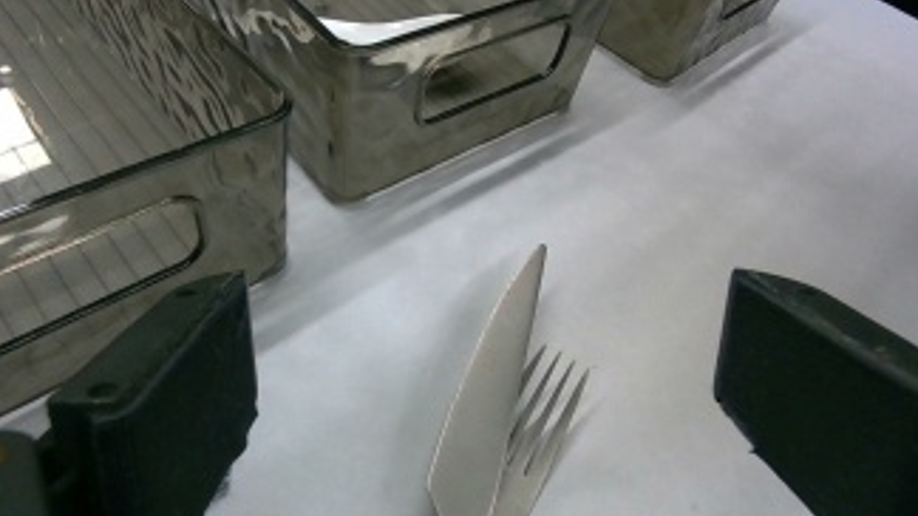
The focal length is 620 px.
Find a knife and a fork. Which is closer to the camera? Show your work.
Knife: pixel (471, 452), depth ≈ 18.3 cm
Fork: pixel (534, 452), depth ≈ 20.5 cm
Depths: 18.3 < 20.5
Answer: knife
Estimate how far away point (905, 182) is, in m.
0.34
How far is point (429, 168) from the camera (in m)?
0.28
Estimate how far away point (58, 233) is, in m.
0.15
